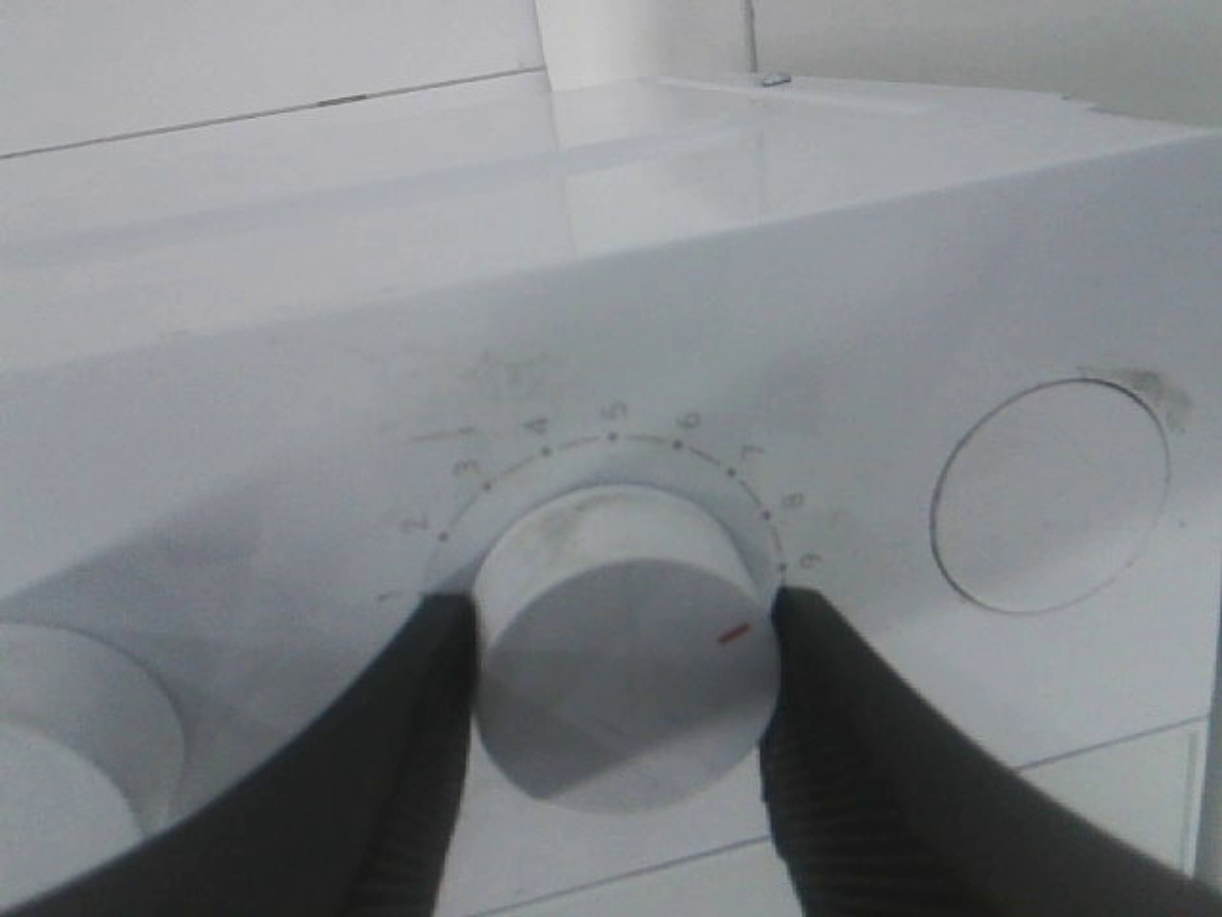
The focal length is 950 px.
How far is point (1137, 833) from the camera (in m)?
0.178
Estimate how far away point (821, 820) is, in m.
0.094
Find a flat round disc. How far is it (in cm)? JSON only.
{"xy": [1049, 491], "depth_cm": 14.1}
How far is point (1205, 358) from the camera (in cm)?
13.9
